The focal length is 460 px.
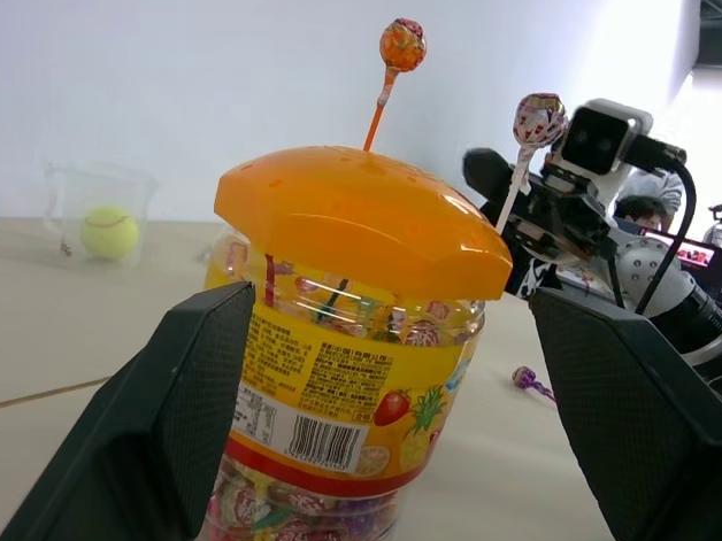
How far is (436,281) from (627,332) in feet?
0.27

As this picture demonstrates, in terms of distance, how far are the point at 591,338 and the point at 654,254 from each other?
34.3cm

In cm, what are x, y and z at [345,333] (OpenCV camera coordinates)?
(-0.5, 2.0, 14.6)

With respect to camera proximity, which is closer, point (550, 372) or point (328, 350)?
point (550, 372)

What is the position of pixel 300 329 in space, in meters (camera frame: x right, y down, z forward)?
(-0.019, 0.019, 0.147)

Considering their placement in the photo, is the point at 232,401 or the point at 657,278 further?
the point at 657,278

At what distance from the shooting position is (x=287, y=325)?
148mm

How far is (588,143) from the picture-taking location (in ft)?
1.03

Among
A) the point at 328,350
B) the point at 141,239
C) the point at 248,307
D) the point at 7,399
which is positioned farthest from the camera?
the point at 141,239

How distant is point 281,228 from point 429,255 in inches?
1.89

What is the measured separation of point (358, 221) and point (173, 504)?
0.10 metres

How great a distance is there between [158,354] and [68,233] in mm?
494

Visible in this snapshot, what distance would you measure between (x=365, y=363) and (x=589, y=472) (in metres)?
0.08

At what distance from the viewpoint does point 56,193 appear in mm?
468

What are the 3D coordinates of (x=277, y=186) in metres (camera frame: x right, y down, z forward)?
(-0.028, -0.028, 0.151)

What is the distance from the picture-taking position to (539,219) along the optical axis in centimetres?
32.1

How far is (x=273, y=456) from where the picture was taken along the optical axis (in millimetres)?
160

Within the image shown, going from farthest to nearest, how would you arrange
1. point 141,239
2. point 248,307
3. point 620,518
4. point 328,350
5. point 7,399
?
point 141,239 → point 7,399 → point 328,350 → point 248,307 → point 620,518

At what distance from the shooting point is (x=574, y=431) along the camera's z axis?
0.08m

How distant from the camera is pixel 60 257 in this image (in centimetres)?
45.5

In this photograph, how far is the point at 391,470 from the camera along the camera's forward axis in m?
0.17

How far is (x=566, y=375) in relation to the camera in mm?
87

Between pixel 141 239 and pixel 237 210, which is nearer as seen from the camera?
pixel 237 210
